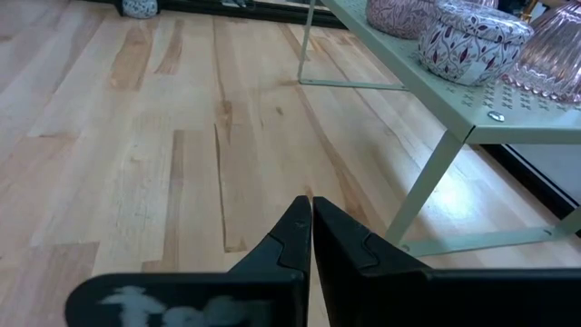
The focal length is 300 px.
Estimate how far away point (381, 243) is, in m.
0.070
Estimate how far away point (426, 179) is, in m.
0.196
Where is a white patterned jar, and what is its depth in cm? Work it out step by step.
Location: (475, 36)
Opposite edges: (429, 22), (512, 64)
Apparent span = √((512 - 429)² + (64 - 22)²) = 93 px
True span ≈ 5.6 cm
Depth = focal length × true span / apparent span = 300 × 5.6 / 93 = 18.1 cm
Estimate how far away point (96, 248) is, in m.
0.208
